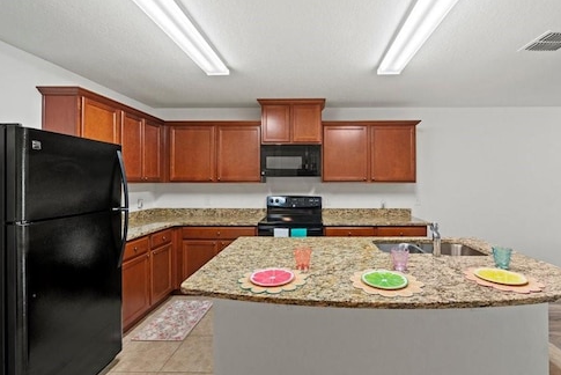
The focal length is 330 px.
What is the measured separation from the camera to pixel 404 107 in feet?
14.8

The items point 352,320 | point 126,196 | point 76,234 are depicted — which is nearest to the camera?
point 352,320

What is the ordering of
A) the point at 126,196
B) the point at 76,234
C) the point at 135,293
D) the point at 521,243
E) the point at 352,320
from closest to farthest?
the point at 352,320
the point at 76,234
the point at 126,196
the point at 135,293
the point at 521,243

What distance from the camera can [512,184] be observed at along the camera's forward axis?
4.37 m

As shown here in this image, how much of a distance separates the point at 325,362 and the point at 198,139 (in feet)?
11.0

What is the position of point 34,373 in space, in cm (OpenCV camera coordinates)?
(-131, 99, 191)

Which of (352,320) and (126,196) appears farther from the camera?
(126,196)

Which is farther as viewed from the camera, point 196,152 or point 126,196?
point 196,152

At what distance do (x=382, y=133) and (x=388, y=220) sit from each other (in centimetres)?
115

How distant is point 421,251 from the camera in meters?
2.51

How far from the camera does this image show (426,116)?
4482 millimetres

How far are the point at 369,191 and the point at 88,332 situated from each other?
3.47 metres

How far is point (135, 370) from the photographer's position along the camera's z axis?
8.47ft

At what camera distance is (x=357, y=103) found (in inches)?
171

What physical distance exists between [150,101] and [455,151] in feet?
13.7

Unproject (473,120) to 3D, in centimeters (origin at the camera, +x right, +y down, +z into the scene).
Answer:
(274, -94, 442)

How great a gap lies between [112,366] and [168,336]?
0.52 meters

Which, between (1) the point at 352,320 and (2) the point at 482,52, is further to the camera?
(2) the point at 482,52

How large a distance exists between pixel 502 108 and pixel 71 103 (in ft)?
16.7

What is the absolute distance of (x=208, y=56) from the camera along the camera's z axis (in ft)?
8.89

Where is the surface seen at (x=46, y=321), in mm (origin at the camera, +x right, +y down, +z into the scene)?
(-1289, 745, 1986)

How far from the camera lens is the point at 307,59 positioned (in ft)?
9.30

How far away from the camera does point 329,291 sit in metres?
1.49
